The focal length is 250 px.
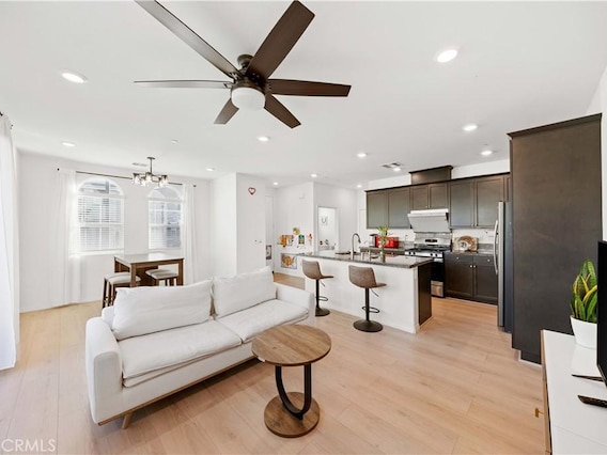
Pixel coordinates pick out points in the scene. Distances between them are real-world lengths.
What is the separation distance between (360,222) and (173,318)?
6.41 meters

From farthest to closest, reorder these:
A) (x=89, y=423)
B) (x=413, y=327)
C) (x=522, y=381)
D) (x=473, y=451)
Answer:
(x=413, y=327), (x=522, y=381), (x=89, y=423), (x=473, y=451)

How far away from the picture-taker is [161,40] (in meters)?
1.66

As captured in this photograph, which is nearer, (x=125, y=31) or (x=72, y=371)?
(x=125, y=31)

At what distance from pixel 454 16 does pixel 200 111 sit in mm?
2311

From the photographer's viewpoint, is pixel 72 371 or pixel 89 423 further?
pixel 72 371

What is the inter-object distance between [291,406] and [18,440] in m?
1.78

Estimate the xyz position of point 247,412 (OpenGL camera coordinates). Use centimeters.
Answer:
(-42, -140, -190)

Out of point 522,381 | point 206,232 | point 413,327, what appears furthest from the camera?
point 206,232

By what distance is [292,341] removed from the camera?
186 centimetres

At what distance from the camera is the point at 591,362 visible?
1.27 m

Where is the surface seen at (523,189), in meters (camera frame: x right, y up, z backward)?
(2.18, 0.37, -2.44)

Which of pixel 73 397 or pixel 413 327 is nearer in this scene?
pixel 73 397

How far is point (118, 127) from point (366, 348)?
156 inches

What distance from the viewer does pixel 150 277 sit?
4.31 m

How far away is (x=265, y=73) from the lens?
1.56 metres

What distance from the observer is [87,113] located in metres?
2.72

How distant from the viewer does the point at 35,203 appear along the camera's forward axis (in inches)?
172

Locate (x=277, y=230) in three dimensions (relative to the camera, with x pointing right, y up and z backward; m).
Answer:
(-0.78, -0.08, -7.74)

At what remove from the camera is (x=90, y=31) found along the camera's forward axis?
1588 millimetres

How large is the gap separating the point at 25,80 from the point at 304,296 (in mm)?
3201

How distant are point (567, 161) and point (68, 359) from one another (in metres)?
5.28

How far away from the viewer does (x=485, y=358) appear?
262 cm
